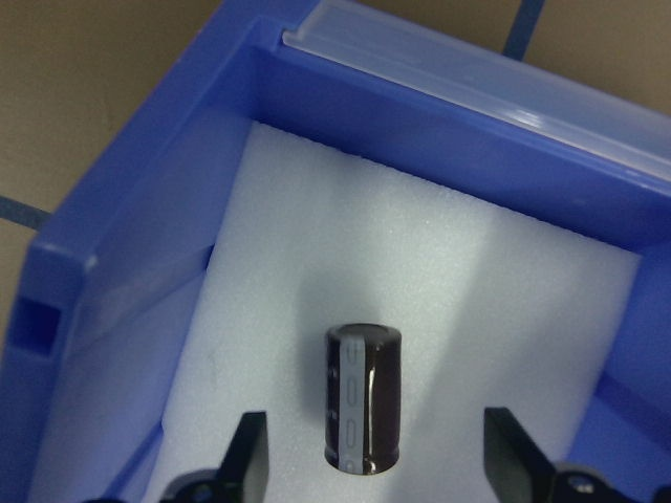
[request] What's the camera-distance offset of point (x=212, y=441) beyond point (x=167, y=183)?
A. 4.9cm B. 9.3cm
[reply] B. 9.3cm
